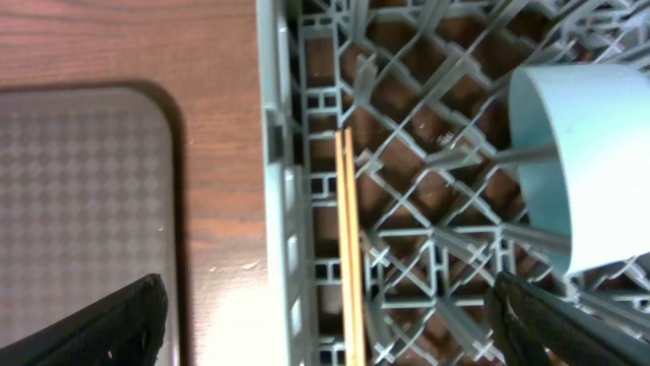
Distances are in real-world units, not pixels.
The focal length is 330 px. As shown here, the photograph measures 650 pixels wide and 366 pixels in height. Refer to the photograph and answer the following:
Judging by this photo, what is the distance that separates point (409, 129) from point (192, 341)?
0.25 m

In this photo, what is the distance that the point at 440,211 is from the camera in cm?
26.2

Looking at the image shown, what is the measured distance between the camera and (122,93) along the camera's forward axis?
0.27m

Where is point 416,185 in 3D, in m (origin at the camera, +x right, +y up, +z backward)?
(0.075, -0.003, -0.261)

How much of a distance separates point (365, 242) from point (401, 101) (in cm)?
11.6

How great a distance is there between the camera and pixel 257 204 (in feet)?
0.91

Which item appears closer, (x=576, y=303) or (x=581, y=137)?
(x=581, y=137)

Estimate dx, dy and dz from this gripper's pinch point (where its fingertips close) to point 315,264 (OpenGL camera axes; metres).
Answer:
(-0.005, -0.030, -0.160)

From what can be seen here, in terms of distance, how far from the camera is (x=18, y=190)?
286 mm

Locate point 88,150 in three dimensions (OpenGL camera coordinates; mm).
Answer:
(-202, 26, -283)

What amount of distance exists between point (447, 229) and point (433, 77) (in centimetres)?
11.3

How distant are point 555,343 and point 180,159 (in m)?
0.28

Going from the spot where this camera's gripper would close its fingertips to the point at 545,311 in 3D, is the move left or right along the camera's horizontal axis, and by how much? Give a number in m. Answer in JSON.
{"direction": "right", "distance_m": 0.049}

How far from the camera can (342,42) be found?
0.863 feet

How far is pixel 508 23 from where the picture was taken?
0.839ft

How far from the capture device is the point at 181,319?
277 millimetres

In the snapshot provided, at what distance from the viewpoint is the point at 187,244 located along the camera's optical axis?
0.28 m

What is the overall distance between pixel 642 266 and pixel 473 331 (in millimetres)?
166

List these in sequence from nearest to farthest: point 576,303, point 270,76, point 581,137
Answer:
1. point 581,137
2. point 270,76
3. point 576,303

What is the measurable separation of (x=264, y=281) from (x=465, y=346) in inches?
6.19

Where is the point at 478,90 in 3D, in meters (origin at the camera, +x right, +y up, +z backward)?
(0.124, 0.072, -0.259)

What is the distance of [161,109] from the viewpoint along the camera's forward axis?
0.922ft

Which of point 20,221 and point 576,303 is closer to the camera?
point 576,303

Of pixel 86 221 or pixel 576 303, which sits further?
pixel 86 221

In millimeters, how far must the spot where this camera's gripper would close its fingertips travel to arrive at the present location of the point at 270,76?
125

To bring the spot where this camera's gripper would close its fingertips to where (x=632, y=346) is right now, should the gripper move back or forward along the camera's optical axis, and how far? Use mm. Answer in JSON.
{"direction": "back", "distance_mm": 37}

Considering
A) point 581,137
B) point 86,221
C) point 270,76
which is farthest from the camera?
point 86,221
